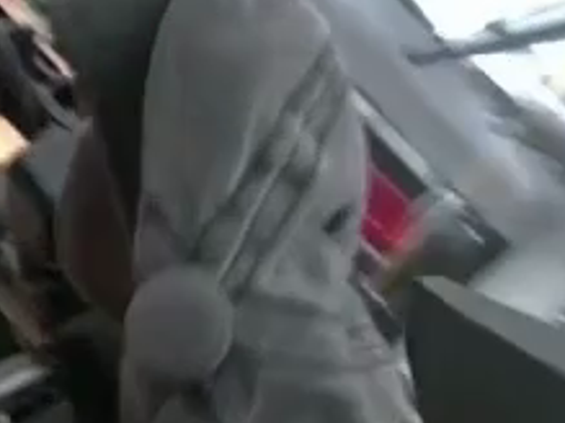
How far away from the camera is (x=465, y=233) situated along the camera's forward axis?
4.950 m

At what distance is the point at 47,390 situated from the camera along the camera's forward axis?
313 mm

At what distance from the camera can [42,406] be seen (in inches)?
12.35

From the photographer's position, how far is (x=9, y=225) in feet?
1.194

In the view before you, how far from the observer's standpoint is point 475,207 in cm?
496.8

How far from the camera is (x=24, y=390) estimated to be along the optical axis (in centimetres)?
31.1

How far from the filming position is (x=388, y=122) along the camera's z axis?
16.047 ft

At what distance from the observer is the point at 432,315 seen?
0.352 ft

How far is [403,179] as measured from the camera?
4879mm

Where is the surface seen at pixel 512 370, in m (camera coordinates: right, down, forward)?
(0.022, 0.016, 0.092)
